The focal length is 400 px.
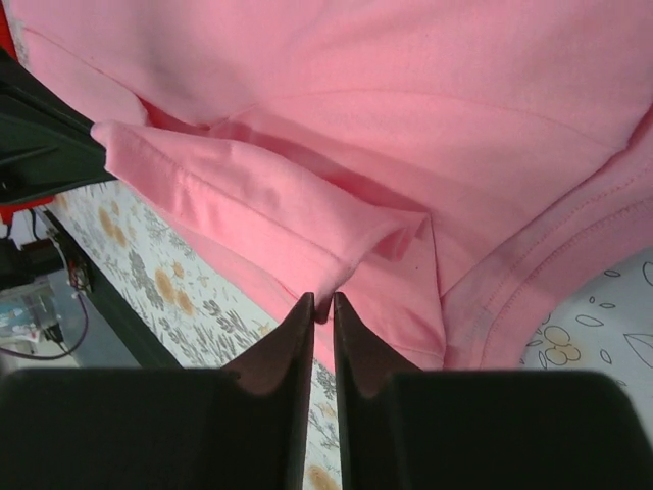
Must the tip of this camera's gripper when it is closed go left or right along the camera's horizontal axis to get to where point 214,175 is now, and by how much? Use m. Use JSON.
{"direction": "left", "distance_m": 0.052}

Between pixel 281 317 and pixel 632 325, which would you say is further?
pixel 632 325

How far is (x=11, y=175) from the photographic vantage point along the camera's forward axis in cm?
21.8

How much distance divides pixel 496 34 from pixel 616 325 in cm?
11.4

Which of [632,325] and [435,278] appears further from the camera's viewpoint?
[435,278]

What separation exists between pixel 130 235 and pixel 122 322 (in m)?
0.214

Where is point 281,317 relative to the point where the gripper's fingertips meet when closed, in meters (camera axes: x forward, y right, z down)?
(-0.034, -0.012, 0.000)

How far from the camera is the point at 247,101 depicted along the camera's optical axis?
9.67 inches

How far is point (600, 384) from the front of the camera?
0.033 m

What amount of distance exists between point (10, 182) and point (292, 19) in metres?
0.177

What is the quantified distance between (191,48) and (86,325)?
736 millimetres

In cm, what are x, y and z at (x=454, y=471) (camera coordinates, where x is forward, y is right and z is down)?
(3.3, 1.0, 1.8)

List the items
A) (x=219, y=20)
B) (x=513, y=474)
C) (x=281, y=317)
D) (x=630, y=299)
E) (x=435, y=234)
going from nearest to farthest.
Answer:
(x=513, y=474), (x=281, y=317), (x=630, y=299), (x=435, y=234), (x=219, y=20)

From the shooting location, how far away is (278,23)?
0.684ft

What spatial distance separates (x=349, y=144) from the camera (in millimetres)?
202

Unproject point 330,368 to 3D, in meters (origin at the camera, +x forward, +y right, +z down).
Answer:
(0.276, 0.002, 0.082)

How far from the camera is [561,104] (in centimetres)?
13.4

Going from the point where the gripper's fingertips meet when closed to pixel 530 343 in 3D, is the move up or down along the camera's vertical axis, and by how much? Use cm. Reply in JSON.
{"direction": "down", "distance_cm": 2.1}

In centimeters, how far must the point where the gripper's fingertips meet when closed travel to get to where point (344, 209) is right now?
4.1

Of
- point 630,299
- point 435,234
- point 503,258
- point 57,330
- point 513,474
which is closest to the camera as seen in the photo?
point 513,474

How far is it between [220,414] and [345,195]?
0.455 ft

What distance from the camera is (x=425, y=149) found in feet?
0.572

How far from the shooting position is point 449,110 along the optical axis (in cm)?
16.1

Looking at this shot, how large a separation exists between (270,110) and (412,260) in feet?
0.396

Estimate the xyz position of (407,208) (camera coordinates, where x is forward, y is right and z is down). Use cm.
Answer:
(19.0, 3.8, -1.9)

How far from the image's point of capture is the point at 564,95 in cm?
13.3

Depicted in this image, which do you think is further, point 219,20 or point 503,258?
point 219,20
